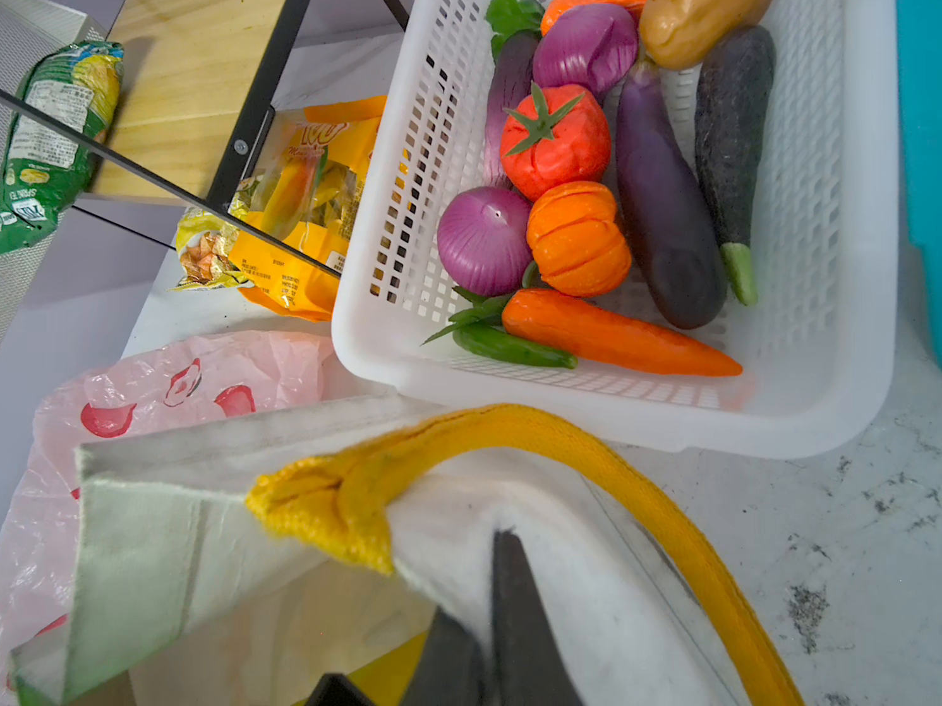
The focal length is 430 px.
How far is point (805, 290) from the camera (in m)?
0.191
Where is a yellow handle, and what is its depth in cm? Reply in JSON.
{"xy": [325, 499], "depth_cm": 7.6}
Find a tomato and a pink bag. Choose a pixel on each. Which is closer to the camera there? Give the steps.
Tomato: pixel (553, 149), depth ≈ 27.1 cm
Pink bag: pixel (208, 378), depth ≈ 38.6 cm
Comparison: 27.1 < 38.6
Closer: tomato
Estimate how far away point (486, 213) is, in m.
0.282
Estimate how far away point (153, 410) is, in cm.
40.3
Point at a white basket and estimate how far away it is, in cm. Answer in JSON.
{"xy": [810, 341], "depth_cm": 17.7}
